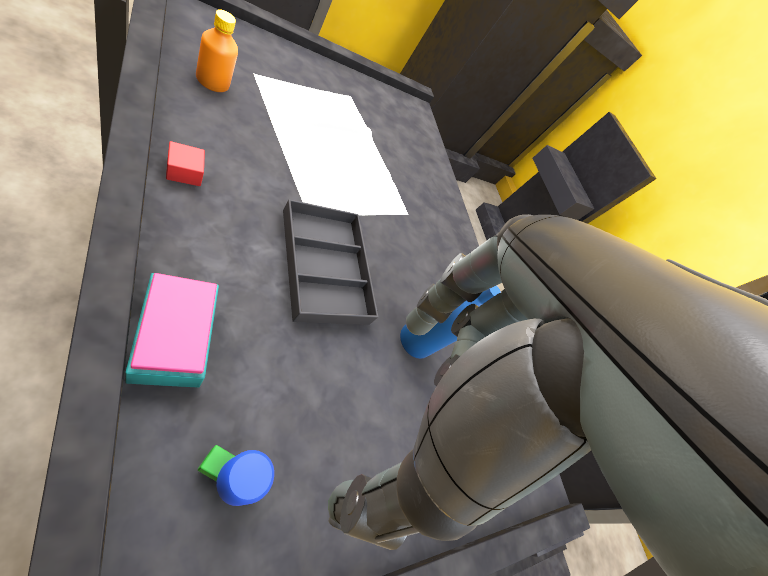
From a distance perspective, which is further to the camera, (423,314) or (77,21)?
(77,21)

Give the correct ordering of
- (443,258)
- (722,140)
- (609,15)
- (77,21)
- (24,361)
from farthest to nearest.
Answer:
(609,15), (722,140), (77,21), (24,361), (443,258)

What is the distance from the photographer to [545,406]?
3.13 inches

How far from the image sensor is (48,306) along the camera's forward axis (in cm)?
103.6

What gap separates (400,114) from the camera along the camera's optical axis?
106.4cm

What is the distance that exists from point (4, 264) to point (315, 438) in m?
1.10

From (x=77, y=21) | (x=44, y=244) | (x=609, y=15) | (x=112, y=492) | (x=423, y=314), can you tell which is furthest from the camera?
(x=609, y=15)

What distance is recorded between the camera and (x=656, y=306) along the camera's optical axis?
6.9 cm

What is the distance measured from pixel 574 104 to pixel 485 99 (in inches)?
25.73

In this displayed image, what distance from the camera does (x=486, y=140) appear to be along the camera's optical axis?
2315 millimetres

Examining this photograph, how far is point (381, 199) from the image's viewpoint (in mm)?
841

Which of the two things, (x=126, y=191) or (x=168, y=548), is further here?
(x=126, y=191)

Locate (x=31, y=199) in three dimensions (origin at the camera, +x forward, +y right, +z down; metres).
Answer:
(1.138, -1.065, -0.267)

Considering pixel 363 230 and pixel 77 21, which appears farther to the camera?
pixel 77 21

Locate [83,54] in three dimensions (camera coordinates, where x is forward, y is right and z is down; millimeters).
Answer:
(1470, -1173, -912)

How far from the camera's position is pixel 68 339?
1024 millimetres

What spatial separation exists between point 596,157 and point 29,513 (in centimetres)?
246.7

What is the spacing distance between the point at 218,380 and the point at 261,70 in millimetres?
699

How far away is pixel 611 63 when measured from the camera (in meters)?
2.09

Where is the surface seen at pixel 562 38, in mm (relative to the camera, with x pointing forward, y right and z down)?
(1825, 865, -1209)

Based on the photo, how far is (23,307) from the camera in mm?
1006

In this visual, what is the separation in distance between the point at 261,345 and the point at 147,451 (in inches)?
7.14

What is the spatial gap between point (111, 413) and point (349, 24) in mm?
2720
